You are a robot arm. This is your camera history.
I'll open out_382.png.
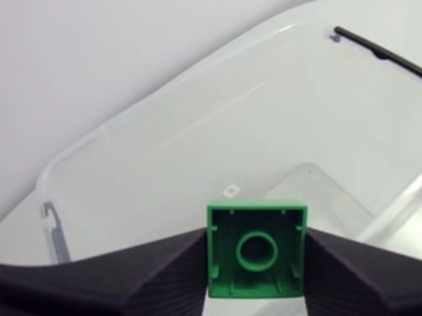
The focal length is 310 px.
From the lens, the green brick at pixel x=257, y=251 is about 9.7 centimeters away.
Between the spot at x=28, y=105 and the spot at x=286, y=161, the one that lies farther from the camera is the spot at x=28, y=105.
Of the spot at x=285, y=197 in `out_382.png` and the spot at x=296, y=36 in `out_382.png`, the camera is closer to the spot at x=296, y=36 in `out_382.png`.
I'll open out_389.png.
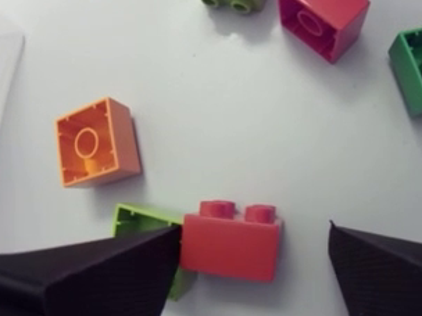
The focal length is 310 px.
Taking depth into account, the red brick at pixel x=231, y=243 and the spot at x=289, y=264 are 3.8 centimeters apart.
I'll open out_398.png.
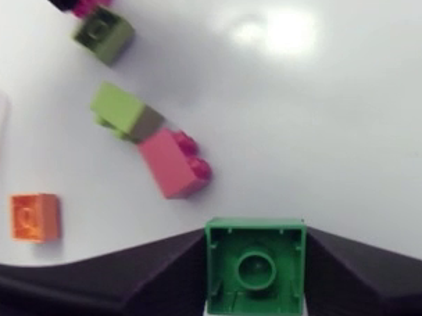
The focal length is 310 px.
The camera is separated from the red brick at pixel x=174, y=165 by 15.5 centimeters.
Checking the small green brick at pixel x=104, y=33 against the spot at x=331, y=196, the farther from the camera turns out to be the small green brick at pixel x=104, y=33.
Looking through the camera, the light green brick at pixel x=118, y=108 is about 16.7 centimeters away.
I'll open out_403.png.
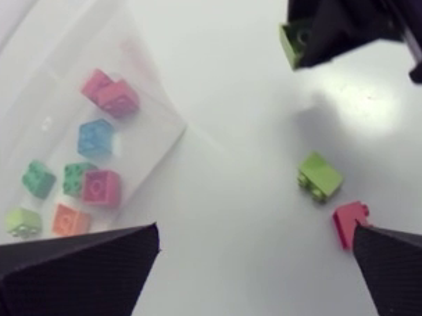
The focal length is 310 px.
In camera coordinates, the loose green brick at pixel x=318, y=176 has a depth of 21.8 centimeters.
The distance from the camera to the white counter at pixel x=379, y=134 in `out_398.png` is 16.4 centimeters.
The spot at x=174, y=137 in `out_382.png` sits 25.3 centimeters from the camera.
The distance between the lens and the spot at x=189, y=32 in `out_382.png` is 55.7 centimeters.
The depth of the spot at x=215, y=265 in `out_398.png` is 9.9 centimeters.
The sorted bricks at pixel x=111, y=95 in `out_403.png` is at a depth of 19.7 centimeters.
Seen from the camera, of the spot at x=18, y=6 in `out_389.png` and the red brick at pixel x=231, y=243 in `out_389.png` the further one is the spot at x=18, y=6 in `out_389.png`.
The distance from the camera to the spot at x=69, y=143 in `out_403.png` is 18.9 centimeters.
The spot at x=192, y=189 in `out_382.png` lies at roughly 28.7 centimeters from the camera.
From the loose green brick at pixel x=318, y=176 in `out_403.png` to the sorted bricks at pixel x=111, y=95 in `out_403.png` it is 15.5 centimeters.
